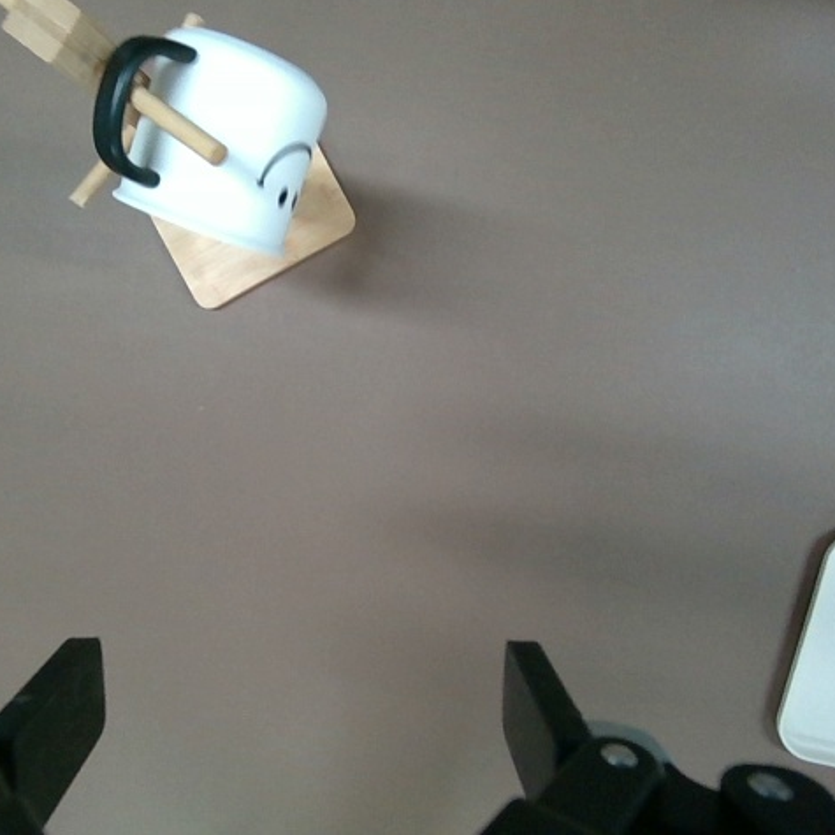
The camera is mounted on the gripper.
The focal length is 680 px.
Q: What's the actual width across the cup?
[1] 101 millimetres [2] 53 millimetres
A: 1
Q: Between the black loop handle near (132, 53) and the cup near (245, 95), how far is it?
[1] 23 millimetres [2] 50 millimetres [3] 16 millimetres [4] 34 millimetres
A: 2
